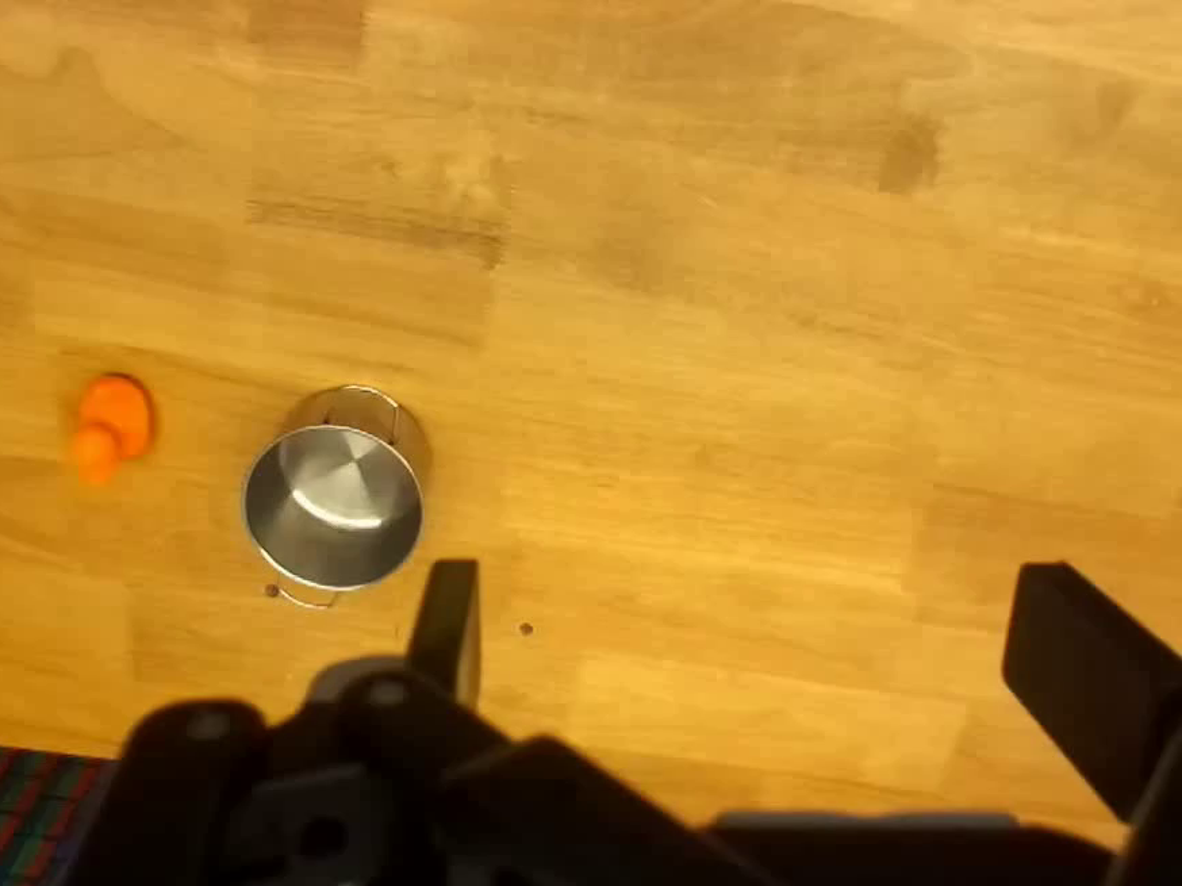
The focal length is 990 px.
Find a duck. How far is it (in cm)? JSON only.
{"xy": [116, 417], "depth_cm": 53.2}
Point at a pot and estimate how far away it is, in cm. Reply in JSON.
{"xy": [337, 507], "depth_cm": 58.5}
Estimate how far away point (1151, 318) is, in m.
0.545
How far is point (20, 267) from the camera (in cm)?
52.6
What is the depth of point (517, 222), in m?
0.518
